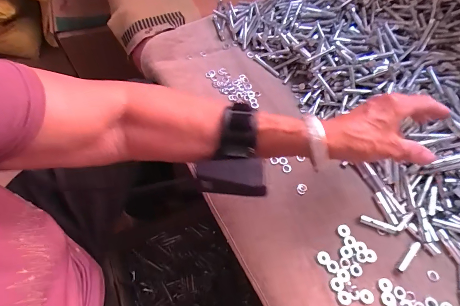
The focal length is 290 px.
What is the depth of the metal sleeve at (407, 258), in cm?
36.0
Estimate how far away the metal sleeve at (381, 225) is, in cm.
37.5
